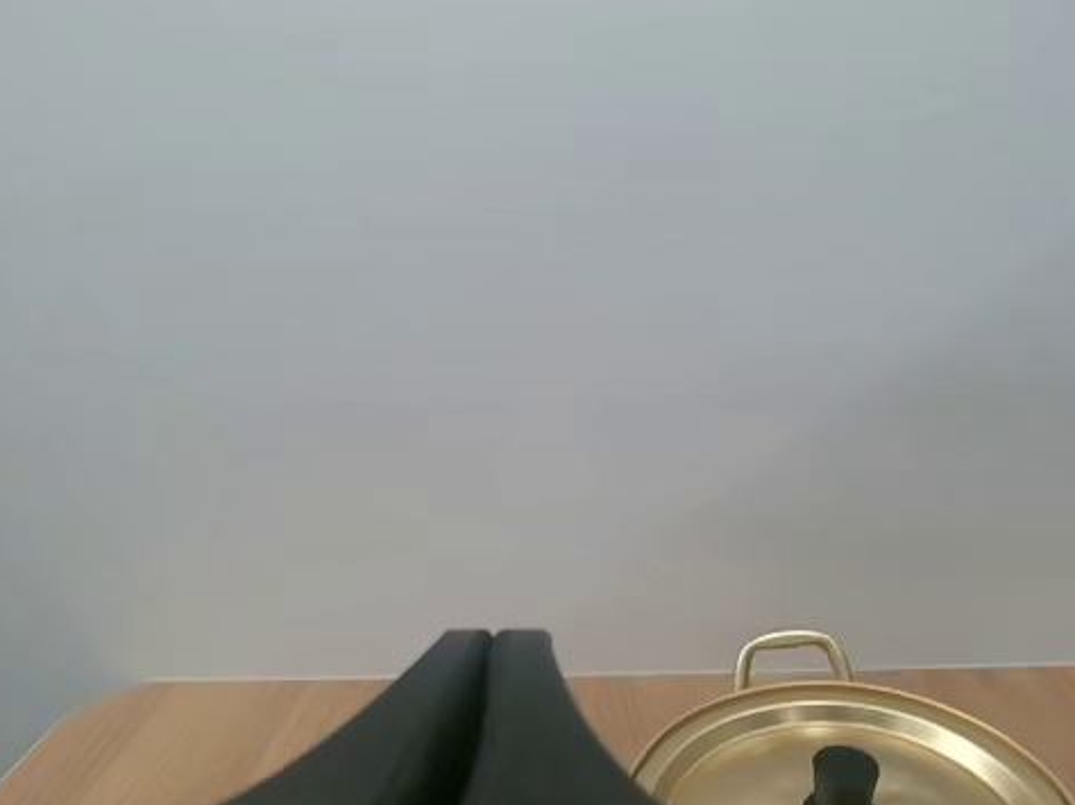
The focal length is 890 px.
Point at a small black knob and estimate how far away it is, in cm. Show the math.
Position in the image: (840, 794)
Opposite edges: (808, 795), (874, 795)
Apparent size = 874 − 808 = 66 px
Real size ≈ 2.3 cm
Depth = focal length × real size / apparent size = 890 × 2.3 / 66 = 31.0 cm
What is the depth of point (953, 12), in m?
0.401
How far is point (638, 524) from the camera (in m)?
0.508
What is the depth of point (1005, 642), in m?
0.522
